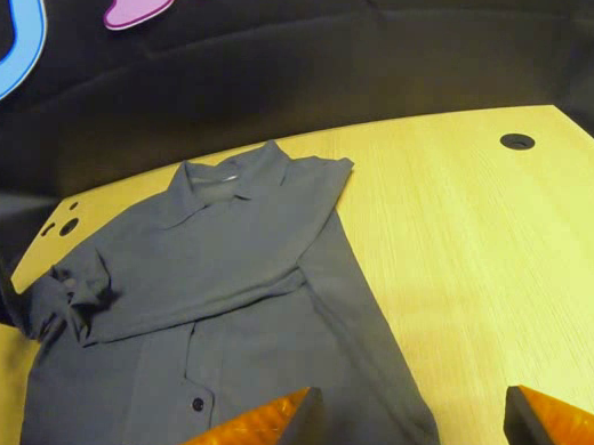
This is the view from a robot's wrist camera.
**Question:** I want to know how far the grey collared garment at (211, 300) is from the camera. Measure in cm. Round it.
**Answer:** 38 cm or so.

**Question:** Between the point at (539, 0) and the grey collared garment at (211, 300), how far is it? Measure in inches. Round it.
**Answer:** Straight line: 25 in.

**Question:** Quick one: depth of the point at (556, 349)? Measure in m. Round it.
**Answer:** Maybe 0.23 m.

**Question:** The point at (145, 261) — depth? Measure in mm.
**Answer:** Roughly 485 mm from the viewpoint.

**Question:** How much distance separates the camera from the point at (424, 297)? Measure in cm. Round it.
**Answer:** I'd say 32 cm.

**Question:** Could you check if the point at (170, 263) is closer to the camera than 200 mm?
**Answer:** nope

